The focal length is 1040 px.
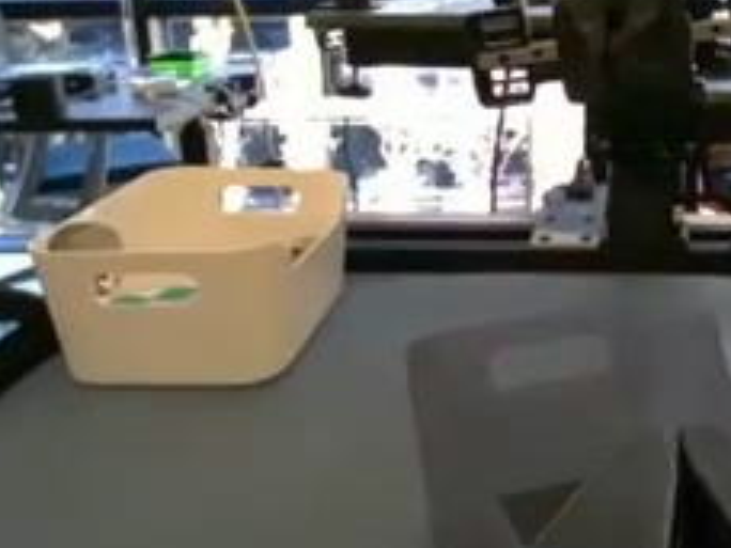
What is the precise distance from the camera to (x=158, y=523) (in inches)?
18.96

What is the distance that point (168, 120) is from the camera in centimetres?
236.7

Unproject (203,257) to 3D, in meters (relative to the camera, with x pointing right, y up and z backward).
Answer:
(-0.084, 0.009, -0.596)

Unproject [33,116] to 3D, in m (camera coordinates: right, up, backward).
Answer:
(-0.669, 0.325, -2.328)

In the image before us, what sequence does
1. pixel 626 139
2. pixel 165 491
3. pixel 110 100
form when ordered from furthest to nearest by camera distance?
pixel 110 100, pixel 626 139, pixel 165 491

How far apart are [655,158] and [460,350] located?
1.157ft

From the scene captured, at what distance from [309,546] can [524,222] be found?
438 mm

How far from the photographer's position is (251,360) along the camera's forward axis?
2.012 ft

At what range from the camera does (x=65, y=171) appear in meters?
3.27

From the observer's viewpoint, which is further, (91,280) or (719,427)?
(91,280)

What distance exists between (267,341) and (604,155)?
11.89 inches

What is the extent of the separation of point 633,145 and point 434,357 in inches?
13.81

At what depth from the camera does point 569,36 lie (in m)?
0.56

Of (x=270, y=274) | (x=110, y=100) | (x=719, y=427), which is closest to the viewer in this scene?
(x=719, y=427)

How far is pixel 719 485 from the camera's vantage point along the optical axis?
8.5cm

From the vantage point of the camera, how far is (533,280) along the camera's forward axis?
2.460 feet

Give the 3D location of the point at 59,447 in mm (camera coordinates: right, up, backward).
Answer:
(-150, -88, -560)

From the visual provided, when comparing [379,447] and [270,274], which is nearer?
[379,447]

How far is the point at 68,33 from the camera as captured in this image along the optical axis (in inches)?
130.03

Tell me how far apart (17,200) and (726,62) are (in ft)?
9.95

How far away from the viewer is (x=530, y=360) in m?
0.46

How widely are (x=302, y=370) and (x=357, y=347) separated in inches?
1.67

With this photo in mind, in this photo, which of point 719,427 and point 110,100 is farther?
point 110,100
